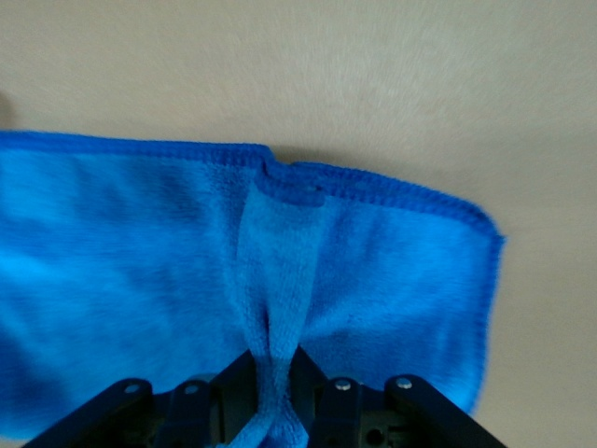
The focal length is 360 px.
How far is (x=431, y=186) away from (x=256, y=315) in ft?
0.30

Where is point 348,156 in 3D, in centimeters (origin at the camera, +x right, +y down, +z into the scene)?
(2.0, -2.9, 15.0)

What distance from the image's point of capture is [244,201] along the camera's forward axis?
147 mm

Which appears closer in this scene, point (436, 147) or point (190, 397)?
point (190, 397)

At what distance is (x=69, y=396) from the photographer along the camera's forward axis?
0.17m

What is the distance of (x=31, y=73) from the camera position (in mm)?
142

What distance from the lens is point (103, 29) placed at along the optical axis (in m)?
0.14

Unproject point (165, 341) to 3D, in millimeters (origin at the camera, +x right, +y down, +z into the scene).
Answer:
(-62, 53, 163)

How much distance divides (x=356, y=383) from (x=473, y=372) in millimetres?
83

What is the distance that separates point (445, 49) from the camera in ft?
0.46

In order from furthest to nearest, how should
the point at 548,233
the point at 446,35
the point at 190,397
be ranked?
1. the point at 548,233
2. the point at 446,35
3. the point at 190,397

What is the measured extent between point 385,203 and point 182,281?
3.67 inches

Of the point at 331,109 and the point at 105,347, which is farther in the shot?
the point at 105,347

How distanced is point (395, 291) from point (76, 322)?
144 millimetres

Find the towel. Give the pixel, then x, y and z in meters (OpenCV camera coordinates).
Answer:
(141, 281), at (-0.070, 0.025, 0.158)

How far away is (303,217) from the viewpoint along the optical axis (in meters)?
0.14

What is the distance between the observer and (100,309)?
0.16 meters

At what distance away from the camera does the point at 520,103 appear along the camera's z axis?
144 millimetres
